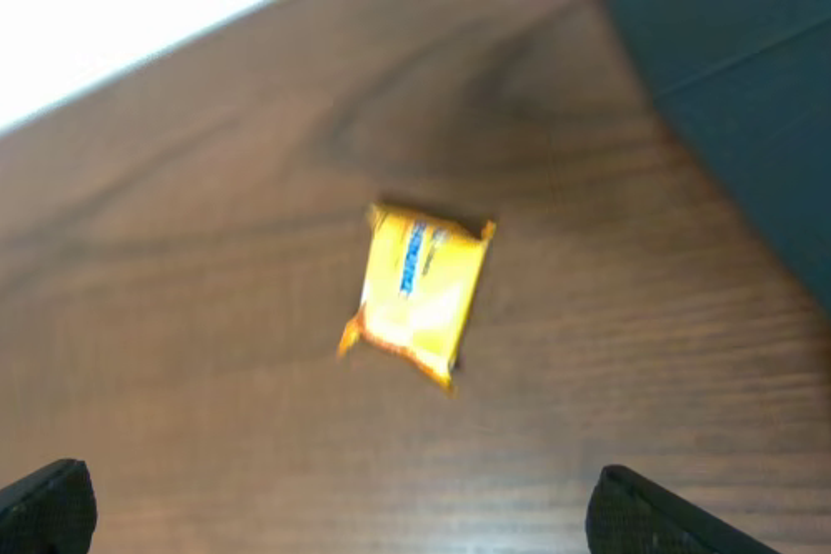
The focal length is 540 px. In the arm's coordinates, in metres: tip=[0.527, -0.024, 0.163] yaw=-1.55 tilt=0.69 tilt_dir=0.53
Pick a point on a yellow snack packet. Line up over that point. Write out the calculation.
Yellow snack packet: at (427, 255)
Where the gripper would land: (468, 419)
Offset right in the picture ≈ -0.011 m
Offset up in the picture ≈ 0.072 m
Picture right, in the arm's axes = (cos(yaw), sin(yaw)) = (cos(-1.55), sin(-1.55)) = (0.021, -1.000)
Picture up, in the arm's axes = (-sin(yaw), cos(yaw)) = (1.000, 0.021)
Move = offset right · picture right + offset up · picture up = -0.011 · (0.021, -1.000) + 0.072 · (1.000, 0.021) = (0.072, 0.013) m
Goal = tip + move = (0.527, -0.024) + (0.072, 0.013) = (0.599, -0.011) m
Distance to move = √(0.072² + 0.013²) = 0.073 m
Lined up already (within 0.02 m)? 0.073 ≥ 0.02, so no
